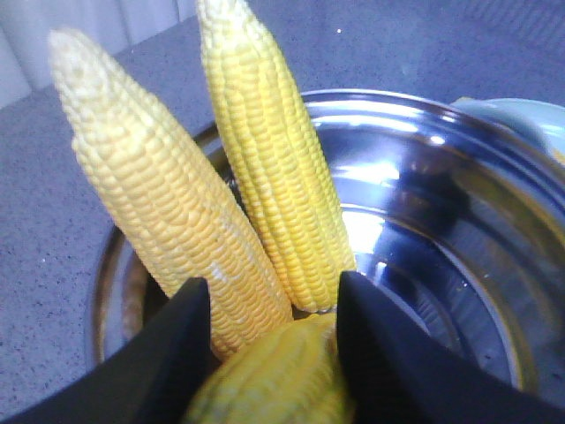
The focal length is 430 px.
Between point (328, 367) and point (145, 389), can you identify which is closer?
point (145, 389)

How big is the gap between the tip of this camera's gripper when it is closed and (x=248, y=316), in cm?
9.3

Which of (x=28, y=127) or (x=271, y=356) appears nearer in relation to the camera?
(x=271, y=356)

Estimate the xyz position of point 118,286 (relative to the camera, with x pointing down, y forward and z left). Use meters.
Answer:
(0.041, 0.189, 0.067)

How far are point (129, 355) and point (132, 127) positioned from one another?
9.5 centimetres

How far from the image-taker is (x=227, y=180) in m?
0.237

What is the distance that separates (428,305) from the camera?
0.942 ft

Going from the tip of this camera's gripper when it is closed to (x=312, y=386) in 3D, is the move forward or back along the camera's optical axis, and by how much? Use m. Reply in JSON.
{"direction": "back", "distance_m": 0.021}

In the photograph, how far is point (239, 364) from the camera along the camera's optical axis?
10.8cm

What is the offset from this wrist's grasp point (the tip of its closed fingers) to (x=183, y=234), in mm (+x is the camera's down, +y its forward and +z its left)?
(-13, 54, 37)

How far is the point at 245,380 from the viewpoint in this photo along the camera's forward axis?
0.101 metres

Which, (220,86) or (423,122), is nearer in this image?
(220,86)

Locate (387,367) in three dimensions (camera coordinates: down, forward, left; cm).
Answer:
(3.1, 7.7, -2.0)

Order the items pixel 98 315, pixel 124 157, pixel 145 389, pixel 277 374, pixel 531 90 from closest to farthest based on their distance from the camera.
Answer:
pixel 145 389, pixel 277 374, pixel 124 157, pixel 98 315, pixel 531 90

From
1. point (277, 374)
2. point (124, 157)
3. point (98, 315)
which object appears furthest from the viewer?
point (98, 315)

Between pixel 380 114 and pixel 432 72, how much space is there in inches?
11.84

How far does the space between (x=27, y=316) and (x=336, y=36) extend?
18.48 inches

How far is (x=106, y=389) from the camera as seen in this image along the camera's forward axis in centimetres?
6.9

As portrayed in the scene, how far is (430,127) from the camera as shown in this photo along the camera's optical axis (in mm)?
262

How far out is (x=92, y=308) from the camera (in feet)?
0.585

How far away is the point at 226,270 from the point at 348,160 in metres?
0.129

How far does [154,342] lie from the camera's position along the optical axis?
84 millimetres

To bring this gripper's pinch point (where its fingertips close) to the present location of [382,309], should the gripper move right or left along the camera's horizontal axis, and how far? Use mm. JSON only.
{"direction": "right", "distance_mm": 23}

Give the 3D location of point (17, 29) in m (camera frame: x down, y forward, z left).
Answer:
(-0.164, 0.442, 0.260)

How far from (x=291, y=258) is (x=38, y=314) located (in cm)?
20.8

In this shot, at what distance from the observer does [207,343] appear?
0.372ft
